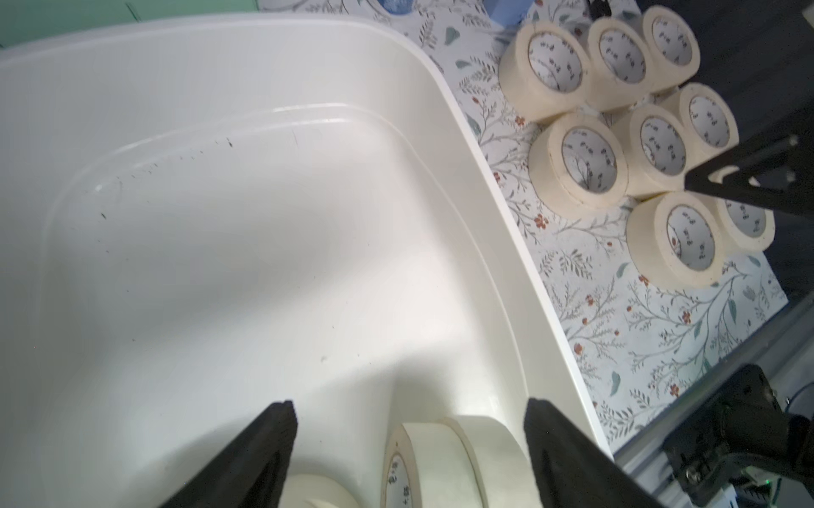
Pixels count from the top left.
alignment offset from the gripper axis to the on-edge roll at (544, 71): 18 centimetres to the right; 12 centimetres up
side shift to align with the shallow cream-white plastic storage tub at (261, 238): 13 centimetres to the left
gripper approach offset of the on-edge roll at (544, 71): 37 centimetres
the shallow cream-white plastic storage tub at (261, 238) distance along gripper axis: 17 centimetres
